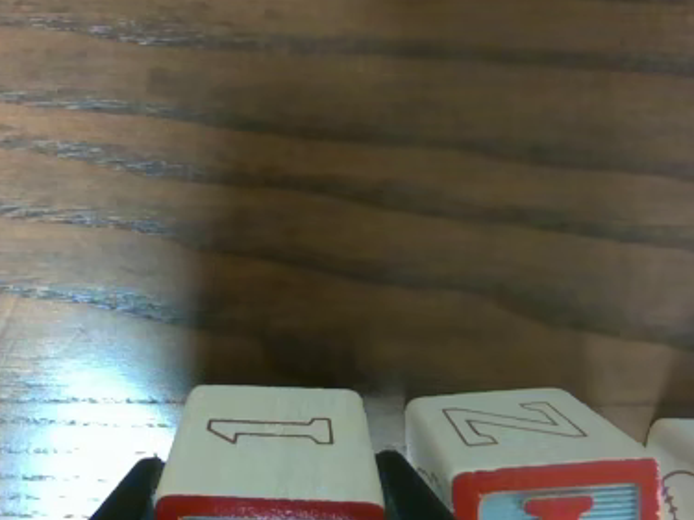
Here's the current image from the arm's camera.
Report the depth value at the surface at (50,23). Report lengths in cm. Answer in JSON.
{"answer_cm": 10.1}
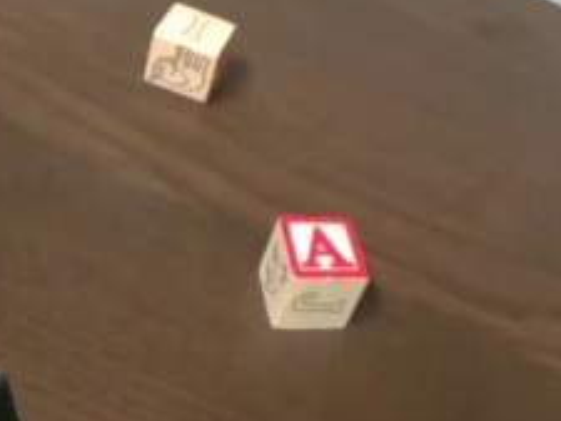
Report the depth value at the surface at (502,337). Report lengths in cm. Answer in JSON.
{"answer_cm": 33.0}
